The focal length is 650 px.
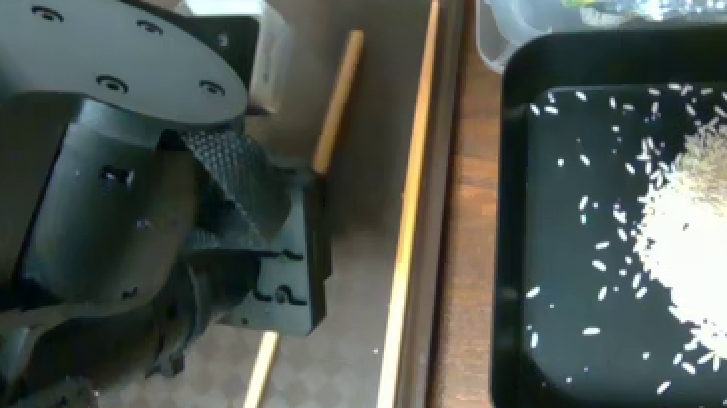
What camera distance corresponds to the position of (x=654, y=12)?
11.13 inches

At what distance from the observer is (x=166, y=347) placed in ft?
0.665

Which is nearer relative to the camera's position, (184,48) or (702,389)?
(184,48)

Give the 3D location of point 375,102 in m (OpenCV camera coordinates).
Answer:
(0.007, -0.056, 0.358)

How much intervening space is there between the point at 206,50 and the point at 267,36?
0.247ft

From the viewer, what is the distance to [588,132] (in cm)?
31.7

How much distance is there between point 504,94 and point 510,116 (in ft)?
0.048

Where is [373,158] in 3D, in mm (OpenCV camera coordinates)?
(6, -25, 350)

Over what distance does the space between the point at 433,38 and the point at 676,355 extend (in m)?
0.202

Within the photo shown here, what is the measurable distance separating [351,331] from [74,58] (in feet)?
0.718

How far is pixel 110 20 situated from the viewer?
0.165 metres

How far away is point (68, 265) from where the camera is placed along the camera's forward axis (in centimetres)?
14.6

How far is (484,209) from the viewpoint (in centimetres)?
32.4

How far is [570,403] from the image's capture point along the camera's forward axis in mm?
289

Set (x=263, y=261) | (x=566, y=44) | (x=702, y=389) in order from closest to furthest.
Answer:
(x=263, y=261) → (x=702, y=389) → (x=566, y=44)

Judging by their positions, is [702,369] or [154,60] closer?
[154,60]

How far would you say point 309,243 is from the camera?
236 millimetres

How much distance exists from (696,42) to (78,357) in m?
0.277

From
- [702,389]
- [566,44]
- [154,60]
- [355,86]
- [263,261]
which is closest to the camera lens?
[154,60]

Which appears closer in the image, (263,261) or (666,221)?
(263,261)

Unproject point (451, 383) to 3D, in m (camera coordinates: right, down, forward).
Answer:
(0.043, 0.086, 0.308)

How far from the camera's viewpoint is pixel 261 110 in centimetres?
25.2

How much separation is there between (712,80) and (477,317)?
0.163m
